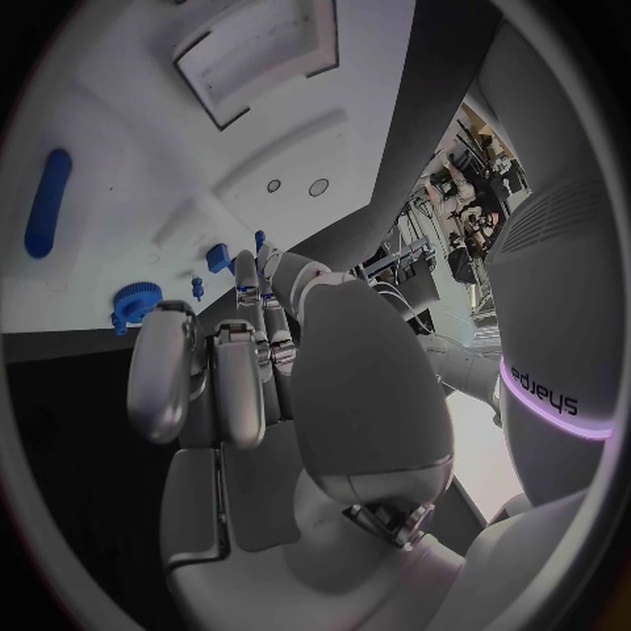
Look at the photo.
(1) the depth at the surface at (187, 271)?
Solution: 6.8 inches
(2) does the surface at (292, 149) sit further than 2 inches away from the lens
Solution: Yes
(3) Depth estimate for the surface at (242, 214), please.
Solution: 5.7 inches
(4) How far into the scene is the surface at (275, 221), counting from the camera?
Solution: 7.2 inches
